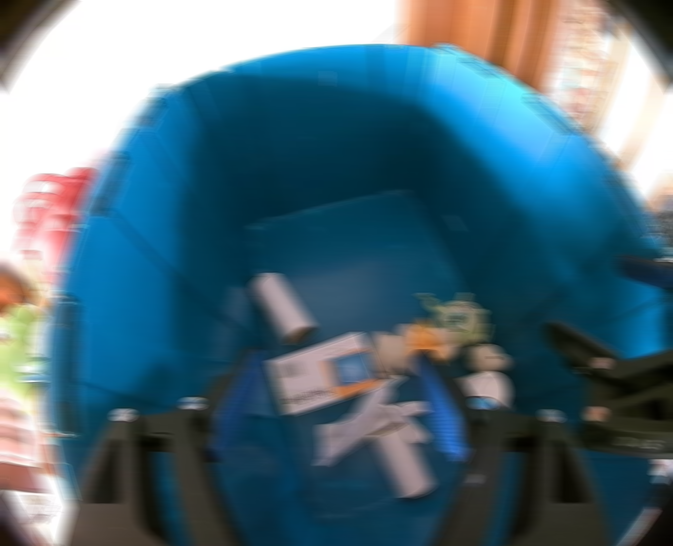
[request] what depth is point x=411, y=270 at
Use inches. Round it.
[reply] 15 inches
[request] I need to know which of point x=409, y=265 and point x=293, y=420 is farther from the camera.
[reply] Point x=409, y=265
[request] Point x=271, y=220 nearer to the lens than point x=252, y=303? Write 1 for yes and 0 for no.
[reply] 0
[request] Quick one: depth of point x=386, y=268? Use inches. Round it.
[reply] 15 inches
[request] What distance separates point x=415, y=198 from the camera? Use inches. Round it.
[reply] 17 inches
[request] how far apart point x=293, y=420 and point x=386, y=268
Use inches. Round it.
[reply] 10 inches
